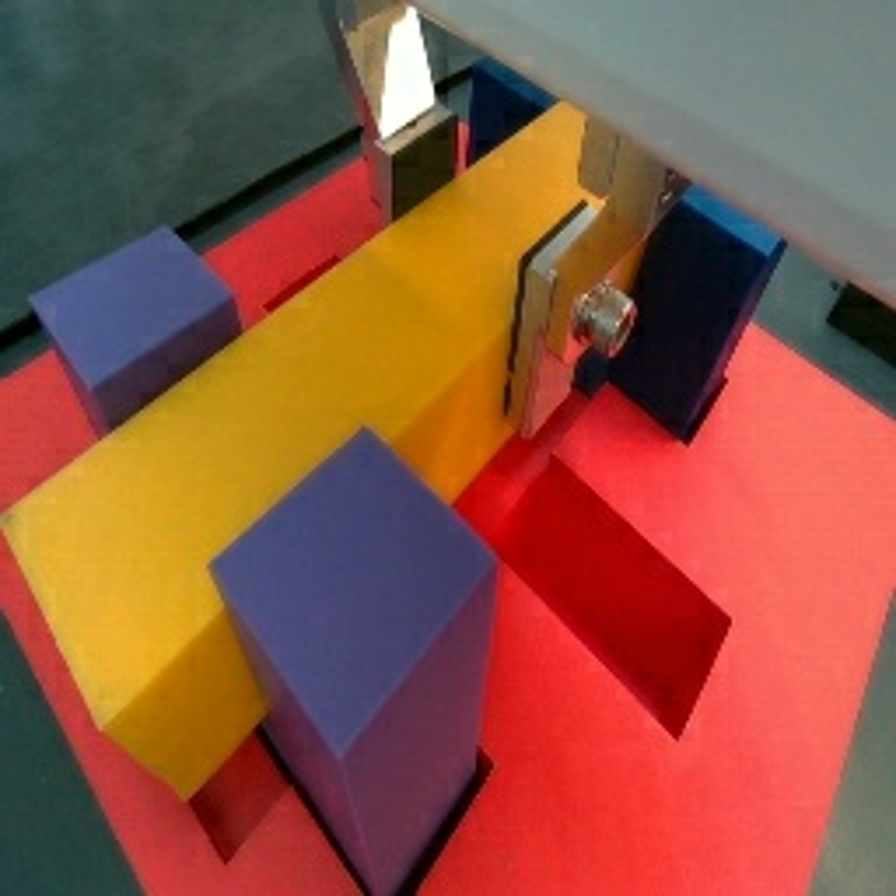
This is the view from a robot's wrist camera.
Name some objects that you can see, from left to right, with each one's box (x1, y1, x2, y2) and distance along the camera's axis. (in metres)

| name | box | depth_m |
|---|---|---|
| red board with slots | [0, 164, 896, 896] | 0.165 |
| purple block | [32, 228, 242, 434] | 0.106 |
| purple block | [214, 430, 497, 892] | 0.078 |
| dark blue block | [469, 60, 556, 164] | 0.173 |
| dark blue block | [609, 189, 784, 441] | 0.150 |

